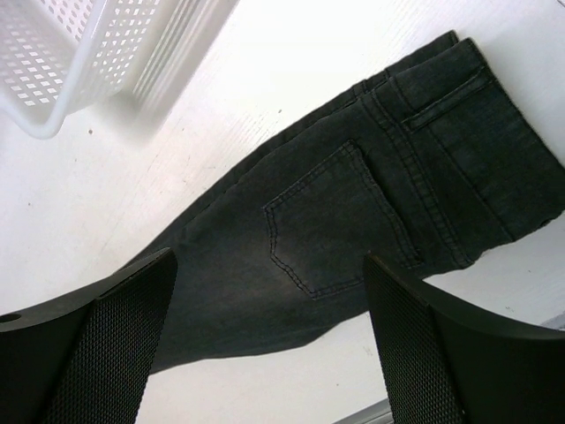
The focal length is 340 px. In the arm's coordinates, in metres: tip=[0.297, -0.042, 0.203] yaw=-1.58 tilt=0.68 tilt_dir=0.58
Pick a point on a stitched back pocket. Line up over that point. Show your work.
Stitched back pocket: at (334, 215)
Going straight down, the gripper lands at: (352, 179)
Gap right in the picture ≈ -0.014 m
Gap up in the picture ≈ -0.034 m
Picture right, in the arm's axes = (cos(yaw), sin(yaw)) = (cos(-1.58), sin(-1.58)) = (-0.009, -1.000)
Picture up, in the arm's axes = (-sin(yaw), cos(yaw)) = (1.000, -0.009)
Move = gap right * picture right + gap up * picture up = -0.014 * (-0.009, -1.000) + (-0.034) * (1.000, -0.009) = (-0.034, 0.014) m
New position = tip + move = (0.297, -0.042) + (-0.034, 0.014) = (0.263, -0.028) m
Distance to move = sqrt((-0.034)^2 + 0.014^2) = 0.037 m
Lined up before the move (within 0.02 m)? 0.037 >= 0.02, so no
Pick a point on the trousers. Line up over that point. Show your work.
Trousers: at (420, 168)
Going straight down, the gripper lands at: (352, 179)
Gap right in the picture ≈ 0.053 m
Gap up in the picture ≈ 0.015 m
Picture right, in the arm's axes = (cos(yaw), sin(yaw)) = (cos(-1.58), sin(-1.58)) = (-0.009, -1.000)
Picture up, in the arm's axes = (-sin(yaw), cos(yaw)) = (1.000, -0.009)
Move = gap right * picture right + gap up * picture up = 0.053 * (-0.009, -1.000) + 0.015 * (1.000, -0.009) = (0.015, -0.053) m
New position = tip + move = (0.297, -0.042) + (0.015, -0.053) = (0.312, -0.095) m
Distance to move = sqrt(0.015^2 + (-0.053)^2) = 0.055 m
Lined up before the move (within 0.02 m)? 0.055 >= 0.02, so no
